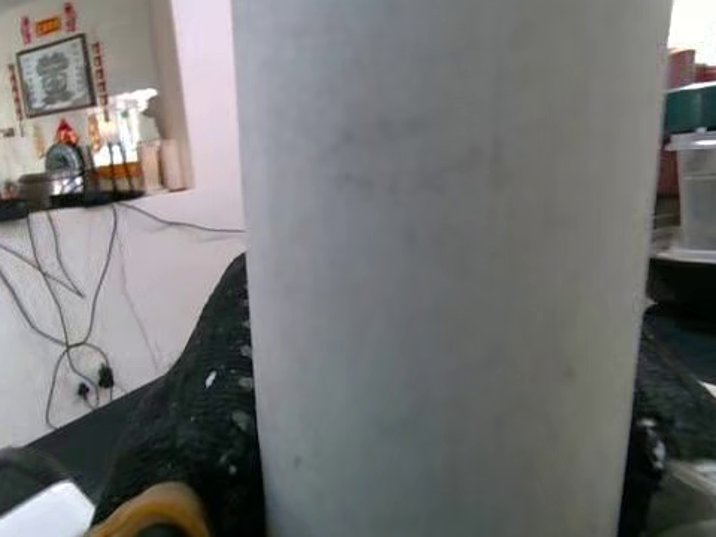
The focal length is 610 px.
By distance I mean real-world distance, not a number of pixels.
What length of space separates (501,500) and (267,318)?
0.03m

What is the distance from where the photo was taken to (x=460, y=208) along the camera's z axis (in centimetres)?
5.4

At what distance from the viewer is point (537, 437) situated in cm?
5.7

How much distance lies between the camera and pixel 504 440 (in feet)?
0.18

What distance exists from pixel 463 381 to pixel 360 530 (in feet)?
0.05

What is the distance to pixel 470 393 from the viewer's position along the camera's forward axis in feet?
0.18

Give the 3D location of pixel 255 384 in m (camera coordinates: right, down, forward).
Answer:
(-0.010, 0.012, 0.062)

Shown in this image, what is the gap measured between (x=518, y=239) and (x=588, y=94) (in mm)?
14

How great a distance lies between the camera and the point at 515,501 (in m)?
0.06

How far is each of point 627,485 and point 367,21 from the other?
0.174 feet

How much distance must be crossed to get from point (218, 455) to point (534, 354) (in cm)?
3.1

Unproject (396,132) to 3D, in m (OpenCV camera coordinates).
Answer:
(0.003, -0.012, 0.052)

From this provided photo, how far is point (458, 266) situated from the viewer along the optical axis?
0.05m

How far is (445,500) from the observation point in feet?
0.18

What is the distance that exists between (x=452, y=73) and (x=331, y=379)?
2.9cm

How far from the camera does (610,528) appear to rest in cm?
6.3

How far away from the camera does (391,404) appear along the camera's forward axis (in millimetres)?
54

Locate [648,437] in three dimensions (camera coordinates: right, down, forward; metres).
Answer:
(0.030, 0.017, 0.063)
